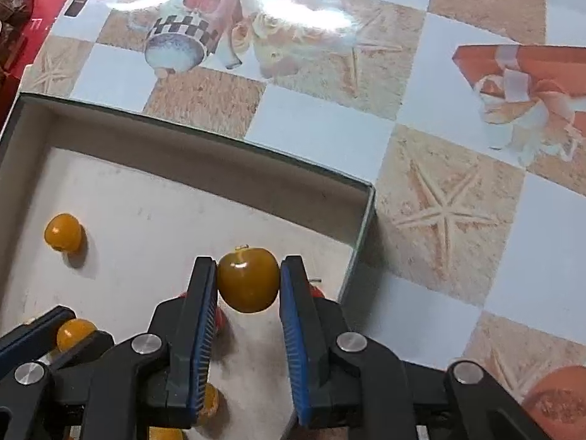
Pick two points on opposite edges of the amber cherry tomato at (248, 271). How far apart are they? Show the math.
Actual size ≈ 2.2 cm
Opposite edges: (248, 245), (248, 314)
Apparent size = 314 - 245 = 69 px
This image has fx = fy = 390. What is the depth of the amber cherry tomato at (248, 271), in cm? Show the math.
Depth = focal length * actual size / apparent size = 390 * 2.2 / 69 = 12.4 cm
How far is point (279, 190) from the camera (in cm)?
17.4
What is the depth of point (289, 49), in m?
0.192
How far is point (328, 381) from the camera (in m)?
0.072
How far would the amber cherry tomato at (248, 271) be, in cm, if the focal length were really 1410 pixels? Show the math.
Depth = focal length * actual size / apparent size = 1410 * 2.2 / 69 = 45.0 cm
